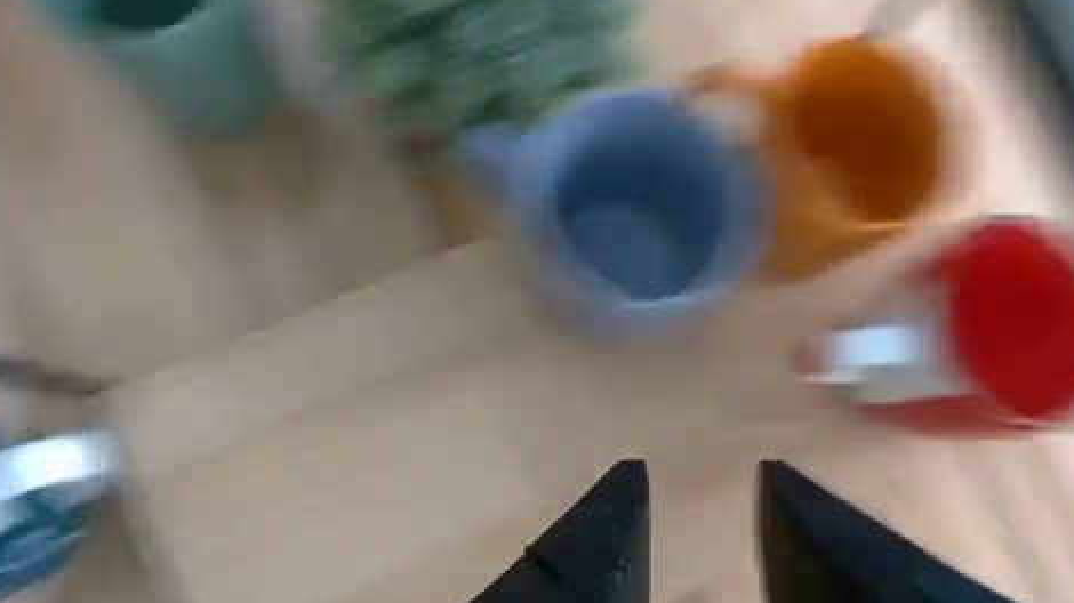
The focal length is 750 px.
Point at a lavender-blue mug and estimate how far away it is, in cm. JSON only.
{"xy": [634, 193], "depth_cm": 35.2}
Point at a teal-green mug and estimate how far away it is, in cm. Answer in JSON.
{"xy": [151, 5], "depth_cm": 34.6}
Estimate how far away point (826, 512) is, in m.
0.086
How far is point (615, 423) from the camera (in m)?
0.359
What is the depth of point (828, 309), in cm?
39.1
